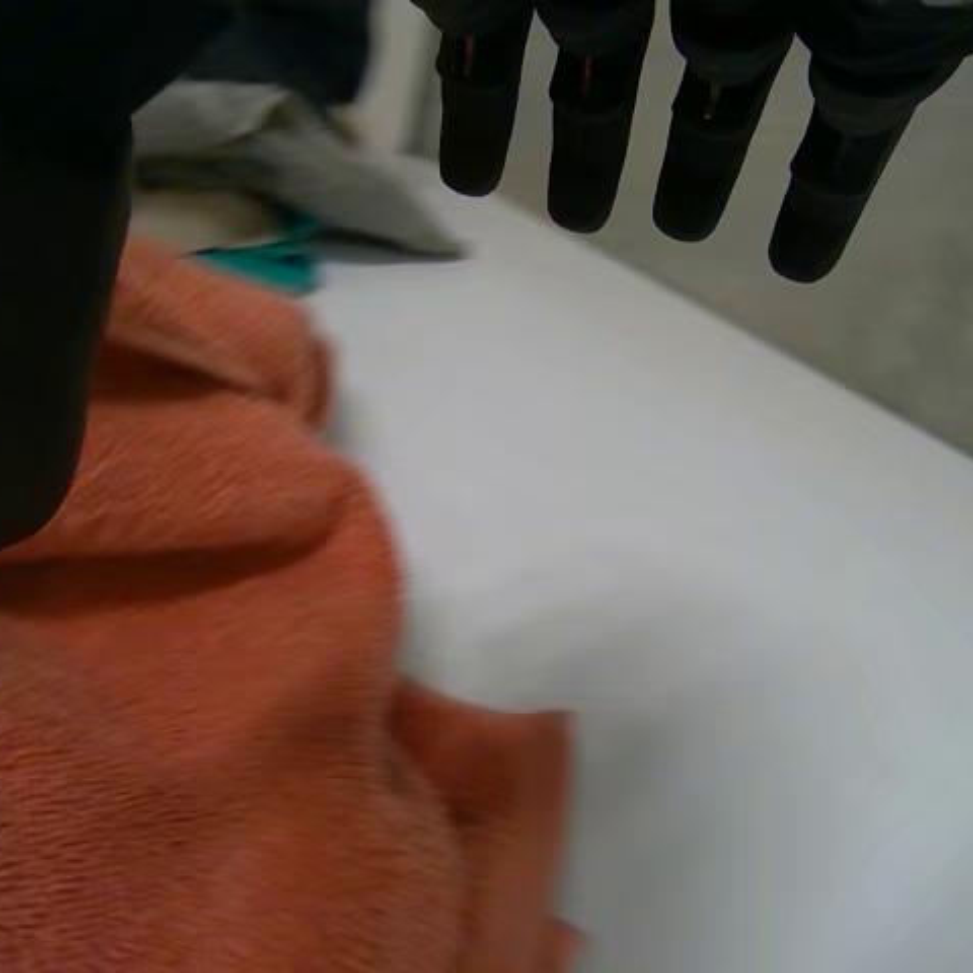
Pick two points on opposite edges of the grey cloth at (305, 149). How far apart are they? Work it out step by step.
Real size ~ 6.1 cm
Opposite edges: (291, 207), (316, 111)
Size in pixels = sqrt((316 - 291)**2 + (207 - 111)**2) = 99 px
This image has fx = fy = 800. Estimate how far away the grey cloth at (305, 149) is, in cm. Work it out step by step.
Depth = focal length * real size / size in pixels = 800 * 6.1 / 99 = 49.3 cm
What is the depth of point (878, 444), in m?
0.52
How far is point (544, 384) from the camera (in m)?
0.47
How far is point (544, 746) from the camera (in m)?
0.23
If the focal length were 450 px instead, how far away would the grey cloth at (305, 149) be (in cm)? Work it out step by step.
Depth = focal length * real size / size in pixels = 450 * 6.1 / 99 = 27.7 cm
